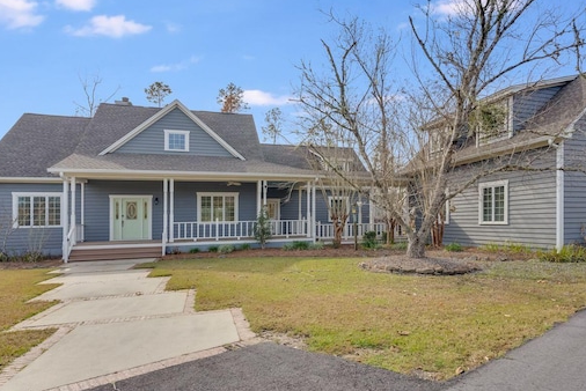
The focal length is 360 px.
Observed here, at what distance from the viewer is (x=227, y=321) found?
5097 millimetres

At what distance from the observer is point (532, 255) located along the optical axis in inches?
438

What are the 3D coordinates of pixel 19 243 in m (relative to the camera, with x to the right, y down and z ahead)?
(-11.06, 1.99, 15.57)

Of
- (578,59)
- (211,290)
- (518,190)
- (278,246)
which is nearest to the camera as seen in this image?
(211,290)

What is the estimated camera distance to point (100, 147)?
55.0ft

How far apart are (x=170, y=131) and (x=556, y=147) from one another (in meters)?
15.1

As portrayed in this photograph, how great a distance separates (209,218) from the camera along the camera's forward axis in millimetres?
17193

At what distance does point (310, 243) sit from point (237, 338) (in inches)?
432

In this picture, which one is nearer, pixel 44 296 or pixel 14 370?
pixel 14 370

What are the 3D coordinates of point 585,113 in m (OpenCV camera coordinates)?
(9.47, -2.65, 11.29)

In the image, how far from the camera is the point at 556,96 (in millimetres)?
13184

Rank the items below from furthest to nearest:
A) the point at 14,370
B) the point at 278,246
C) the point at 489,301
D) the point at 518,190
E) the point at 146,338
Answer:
the point at 278,246 > the point at 518,190 > the point at 489,301 > the point at 146,338 > the point at 14,370

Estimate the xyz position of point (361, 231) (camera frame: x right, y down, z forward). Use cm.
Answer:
(328, 174, 1703)

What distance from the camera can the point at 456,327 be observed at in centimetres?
433

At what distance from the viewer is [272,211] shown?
18781 mm

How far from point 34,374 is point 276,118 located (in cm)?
2761

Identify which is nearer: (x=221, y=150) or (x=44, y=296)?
(x=44, y=296)

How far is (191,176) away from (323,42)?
285 inches

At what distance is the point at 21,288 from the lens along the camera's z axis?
836cm

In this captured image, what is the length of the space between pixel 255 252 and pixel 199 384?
35.4ft

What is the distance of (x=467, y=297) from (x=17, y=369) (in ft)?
20.1

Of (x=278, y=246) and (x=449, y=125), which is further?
(x=278, y=246)

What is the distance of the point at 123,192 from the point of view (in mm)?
16582
